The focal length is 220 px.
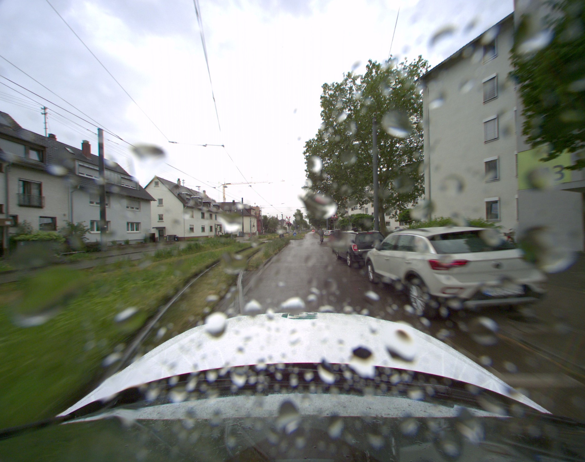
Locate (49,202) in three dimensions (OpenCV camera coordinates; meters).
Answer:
(-20.69, -2.28, 18.36)

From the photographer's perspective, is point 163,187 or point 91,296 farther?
point 163,187

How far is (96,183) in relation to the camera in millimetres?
22464

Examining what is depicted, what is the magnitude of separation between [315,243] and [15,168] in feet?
84.3

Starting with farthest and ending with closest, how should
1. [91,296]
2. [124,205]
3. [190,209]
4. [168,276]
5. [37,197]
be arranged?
[190,209], [124,205], [37,197], [168,276], [91,296]

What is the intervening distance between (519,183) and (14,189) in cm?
3299

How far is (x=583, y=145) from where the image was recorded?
670cm

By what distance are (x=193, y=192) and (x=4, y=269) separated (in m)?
42.4

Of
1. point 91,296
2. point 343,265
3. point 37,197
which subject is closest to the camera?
point 91,296

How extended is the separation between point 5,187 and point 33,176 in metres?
2.41

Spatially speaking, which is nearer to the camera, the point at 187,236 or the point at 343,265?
the point at 343,265

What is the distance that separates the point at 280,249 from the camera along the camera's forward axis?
54.6 feet

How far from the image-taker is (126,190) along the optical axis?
86.7 ft

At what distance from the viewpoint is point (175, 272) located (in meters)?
8.02

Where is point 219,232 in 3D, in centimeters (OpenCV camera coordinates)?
(-1934, 58, 5496)

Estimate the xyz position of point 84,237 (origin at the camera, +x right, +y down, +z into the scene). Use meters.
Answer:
(-18.99, 0.73, 19.60)

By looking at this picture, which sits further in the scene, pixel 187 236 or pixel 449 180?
pixel 187 236

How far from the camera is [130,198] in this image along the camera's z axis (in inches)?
1063

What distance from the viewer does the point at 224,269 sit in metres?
8.46

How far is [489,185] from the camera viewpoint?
48.3ft

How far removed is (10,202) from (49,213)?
288cm

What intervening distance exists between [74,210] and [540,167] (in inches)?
1343

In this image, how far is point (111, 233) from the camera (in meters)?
24.2
